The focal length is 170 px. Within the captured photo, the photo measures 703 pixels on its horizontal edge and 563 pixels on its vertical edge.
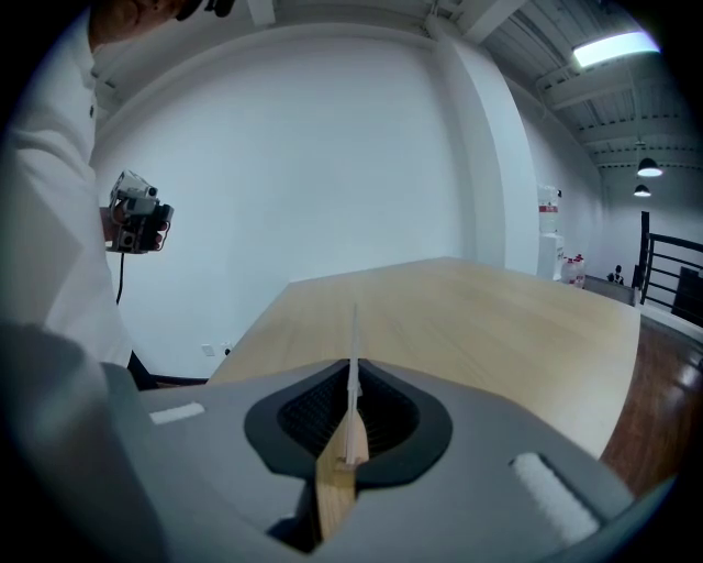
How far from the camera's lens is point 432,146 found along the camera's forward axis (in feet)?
2.753

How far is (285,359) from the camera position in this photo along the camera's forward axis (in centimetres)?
29.3

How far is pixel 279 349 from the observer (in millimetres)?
325

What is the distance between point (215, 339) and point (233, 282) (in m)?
0.489

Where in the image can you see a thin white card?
(353, 370)

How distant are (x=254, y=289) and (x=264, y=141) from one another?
0.878 meters

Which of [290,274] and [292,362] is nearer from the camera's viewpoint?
[292,362]

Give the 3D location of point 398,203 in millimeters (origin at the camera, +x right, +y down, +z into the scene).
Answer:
(268, -452, 911)

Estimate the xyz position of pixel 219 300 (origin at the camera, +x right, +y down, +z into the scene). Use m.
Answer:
(-0.863, 0.131, 0.901)

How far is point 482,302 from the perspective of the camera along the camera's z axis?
14.63 inches

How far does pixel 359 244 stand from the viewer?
3.090 feet

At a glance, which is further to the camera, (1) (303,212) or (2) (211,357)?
(2) (211,357)

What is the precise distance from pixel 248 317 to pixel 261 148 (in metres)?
1.019

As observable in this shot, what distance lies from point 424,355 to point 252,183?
1091 mm

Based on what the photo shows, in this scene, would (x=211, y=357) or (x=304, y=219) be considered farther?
(x=211, y=357)

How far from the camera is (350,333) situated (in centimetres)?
35.4

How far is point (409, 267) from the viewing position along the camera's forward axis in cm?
85.8

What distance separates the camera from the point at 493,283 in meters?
0.475
